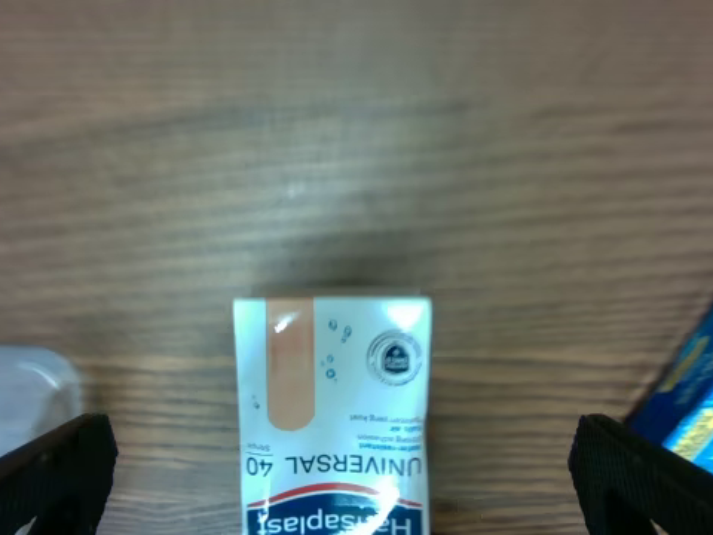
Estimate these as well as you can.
Which is farther away in this picture, point (235,434) or point (326,345)?
point (235,434)
Depth estimate for point (263,45), please. (Unit: inches) Digits only.
8.6
how about point (415,277), is it farther than 13 inches from the camera
(yes/no)
No
